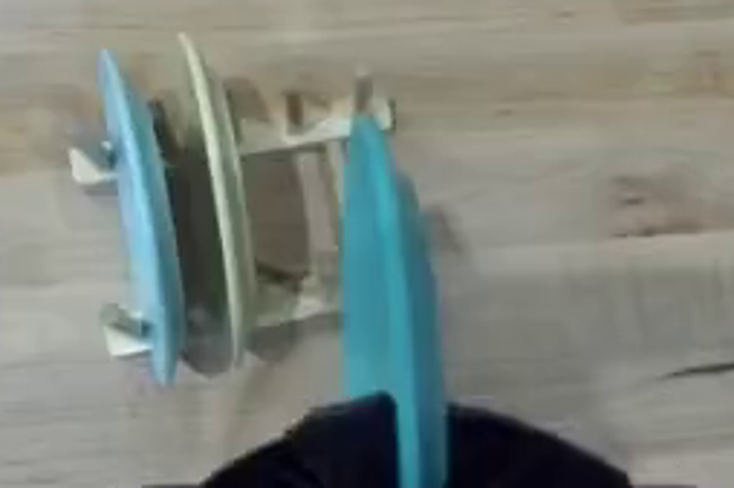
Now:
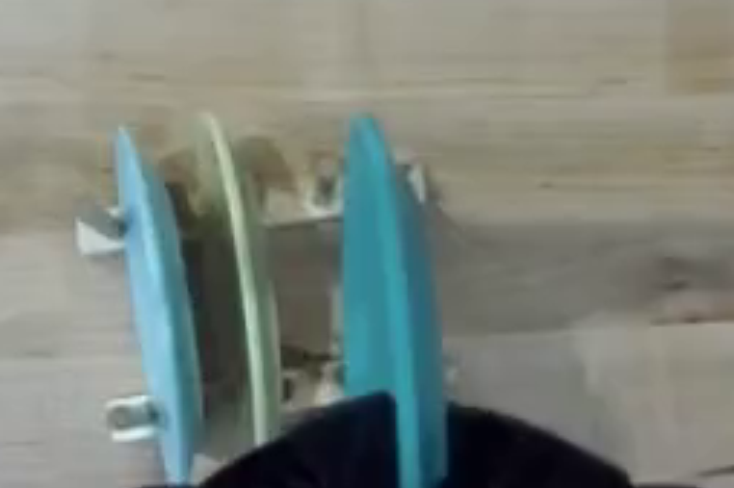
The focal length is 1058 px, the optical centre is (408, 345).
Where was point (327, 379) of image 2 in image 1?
[306, 294]
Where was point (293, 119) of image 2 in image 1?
[267, 59]
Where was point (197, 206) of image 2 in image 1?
[180, 139]
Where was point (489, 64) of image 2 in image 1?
[447, 3]
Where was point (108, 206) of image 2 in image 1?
[99, 141]
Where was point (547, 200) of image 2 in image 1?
[507, 126]
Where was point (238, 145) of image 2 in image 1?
[217, 85]
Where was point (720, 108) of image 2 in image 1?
[666, 35]
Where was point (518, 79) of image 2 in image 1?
[475, 15]
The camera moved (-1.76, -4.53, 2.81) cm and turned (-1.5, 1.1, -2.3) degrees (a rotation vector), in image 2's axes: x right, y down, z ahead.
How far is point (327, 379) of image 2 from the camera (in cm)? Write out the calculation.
Same point in image 1: (306, 294)
Lens distortion: small
Without the rotation = (306, 294) rotated by (1.5, -1.1, 2.3) degrees = (288, 262)
Disparity in y = 262 − 379 = -117 px
Pixels from centre = 262 − 345 = -83 px
Depth = (focal length × move down − pixels from centre × move ahead) ÷ disparity = (1058 × (-4.53) − (-83) × 2.81) ÷ (-117) = (-4792.74 − (-233.23)) ÷ (-117) = -4559.51 ÷ (-117) = 39.0 cm
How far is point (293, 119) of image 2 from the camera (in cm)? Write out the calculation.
Same point in image 1: (267, 59)
Lens distortion: small
Without the rotation = (267, 59) rotated by (1.5, -1.1, 2.3) degrees = (257, 22)
Disparity in y = 22 − 119 = -97 px
Pixels from centre = 22 − 345 = -323 px
Depth = (focal length × move down − pixels from centre × move ahead) ÷ disparity = (1058 × (-4.53) − (-323) × 2.81) ÷ (-97) = (-4792.74 − (-907.63)) ÷ (-97) = -3885.11 ÷ (-97) = 40.1 cm
